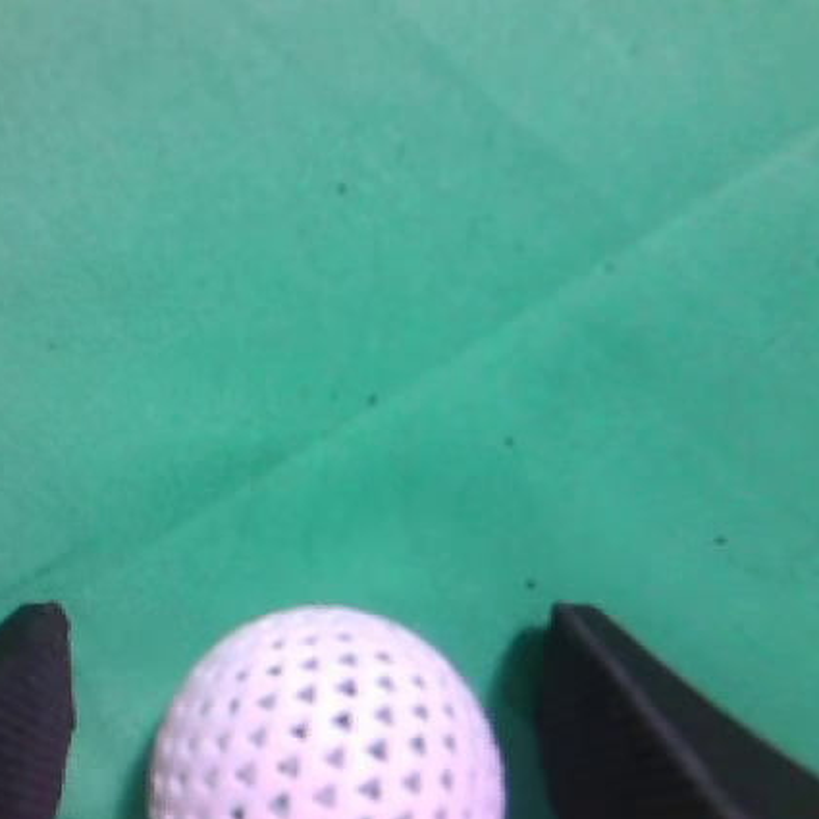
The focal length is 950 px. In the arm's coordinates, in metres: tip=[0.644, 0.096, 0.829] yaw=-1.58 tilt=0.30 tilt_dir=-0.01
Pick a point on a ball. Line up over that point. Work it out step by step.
Ball: at (328, 760)
Where the gripper would land: (314, 677)
Error right in the picture ≈ 0.001 m
Error up in the picture ≈ 0.002 m
Picture right, in the arm's axes = (cos(yaw), sin(yaw)) = (cos(-1.58), sin(-1.58)) = (-0.009, -1.000)
Picture up, in the arm's axes = (-sin(yaw), cos(yaw)) = (1.000, -0.009)
Move = error right × picture right + error up × picture up = 0.001 × (-0.009, -1.000) + 0.002 × (1.000, -0.009) = (0.002, -0.001) m
Target = tip + move = (0.644, 0.096) + (0.002, -0.001) = (0.646, 0.095) m
Distance to move = √(0.002² + (-0.001)²) = 0.002 m
Lined up to begin with (within 0.02 m)? 0.002 < 0.02, so yes
